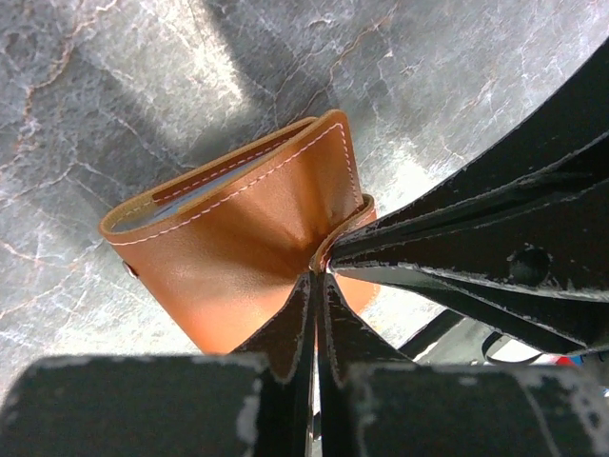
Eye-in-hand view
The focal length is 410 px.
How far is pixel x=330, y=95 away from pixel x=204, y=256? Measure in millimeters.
65 mm

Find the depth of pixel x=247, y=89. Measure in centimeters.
11.8 cm

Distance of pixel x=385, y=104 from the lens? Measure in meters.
0.146 m

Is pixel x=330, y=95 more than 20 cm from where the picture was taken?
No

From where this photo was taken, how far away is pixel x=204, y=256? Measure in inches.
4.9 in

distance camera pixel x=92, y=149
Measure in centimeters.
10.7 cm

